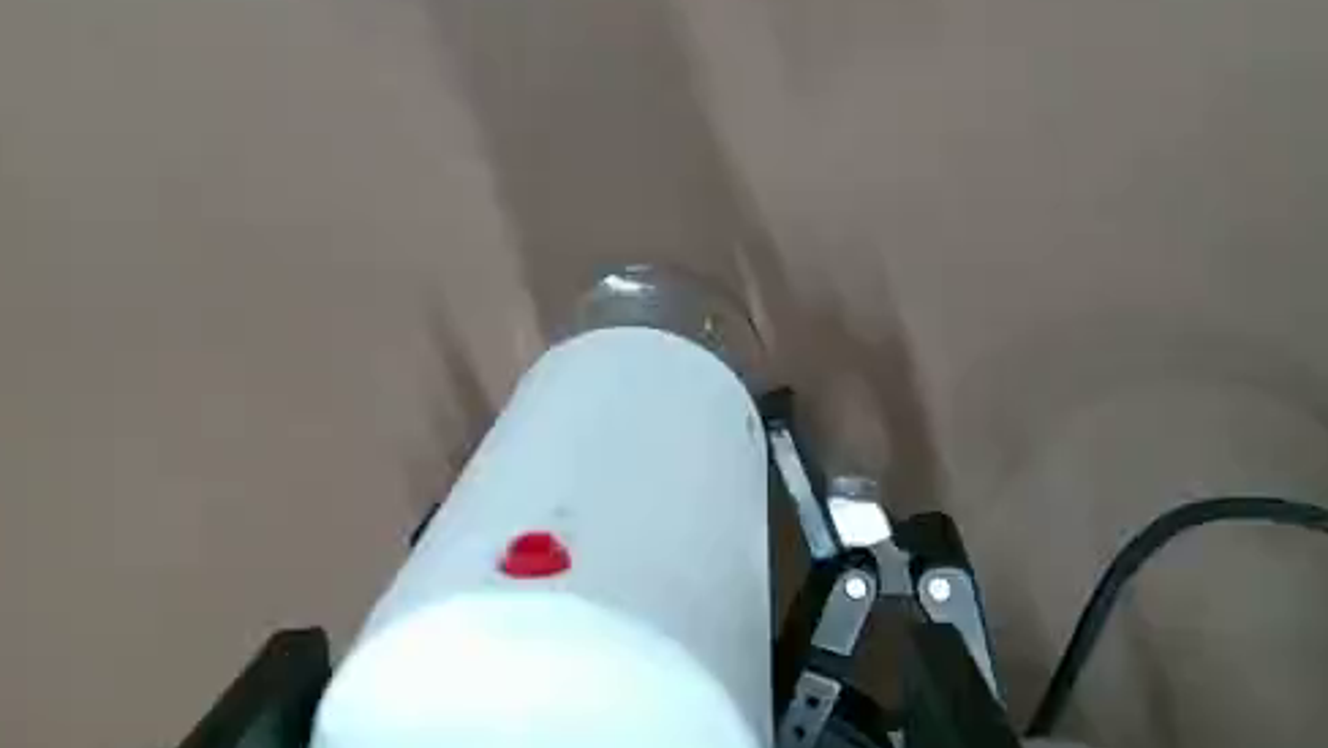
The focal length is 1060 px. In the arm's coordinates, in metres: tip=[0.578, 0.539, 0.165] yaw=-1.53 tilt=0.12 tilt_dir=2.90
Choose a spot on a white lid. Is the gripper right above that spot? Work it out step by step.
White lid: at (600, 618)
Where the gripper would land: (626, 637)
Error right in the picture ≈ 0.000 m
Error up in the picture ≈ 0.021 m
Picture right, in the arm's axes = (cos(yaw), sin(yaw)) = (cos(-1.53), sin(-1.53)) = (0.041, -0.999)
Picture up, in the arm's axes = (-sin(yaw), cos(yaw)) = (0.999, 0.041)
Move = error right · picture right + error up · picture up = 0.000 · (0.041, -0.999) + 0.021 · (0.999, 0.041) = (0.021, 0.001) m
Target = tip + move = (0.578, 0.539) + (0.021, 0.001) = (0.599, 0.540) m
Length of the move = √(0.021² + 0.001²) = 0.021 m
Lined up (within 0.02 m)? 0.021 ≥ 0.02, so no
